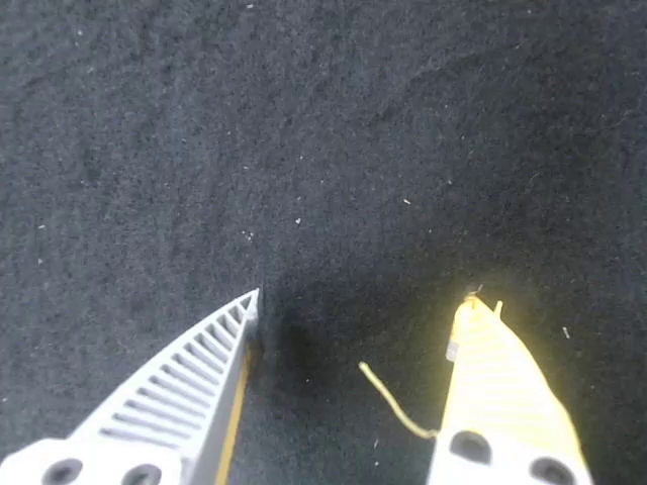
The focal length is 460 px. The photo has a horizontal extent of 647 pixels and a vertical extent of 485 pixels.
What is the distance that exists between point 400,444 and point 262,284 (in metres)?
0.061

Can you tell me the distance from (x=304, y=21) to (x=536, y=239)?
9.6 centimetres

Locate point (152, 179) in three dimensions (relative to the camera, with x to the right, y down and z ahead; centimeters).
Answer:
(-5.0, -1.8, 14.2)

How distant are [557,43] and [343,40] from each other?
0.065 meters

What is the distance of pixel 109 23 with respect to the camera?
0.147 m

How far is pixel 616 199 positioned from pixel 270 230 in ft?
0.334

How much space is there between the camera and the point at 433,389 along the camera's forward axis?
13.3 cm

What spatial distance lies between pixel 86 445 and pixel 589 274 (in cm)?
13.3

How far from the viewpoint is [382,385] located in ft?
0.439

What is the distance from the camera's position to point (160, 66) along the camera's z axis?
0.145m

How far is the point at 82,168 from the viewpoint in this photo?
5.66 inches

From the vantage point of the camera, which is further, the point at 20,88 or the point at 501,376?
the point at 20,88

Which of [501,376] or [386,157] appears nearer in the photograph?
[501,376]

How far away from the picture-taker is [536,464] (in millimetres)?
72

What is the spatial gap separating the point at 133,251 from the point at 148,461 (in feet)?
0.263

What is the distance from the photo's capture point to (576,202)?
13.5 centimetres

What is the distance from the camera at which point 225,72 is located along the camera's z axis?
0.472 feet

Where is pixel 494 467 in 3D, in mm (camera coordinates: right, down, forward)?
(28, 36, 72)

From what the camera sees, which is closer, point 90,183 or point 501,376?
point 501,376

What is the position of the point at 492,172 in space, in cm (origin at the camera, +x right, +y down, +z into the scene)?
(5.3, -1.9, 13.7)

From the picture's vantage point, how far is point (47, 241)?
0.468 ft
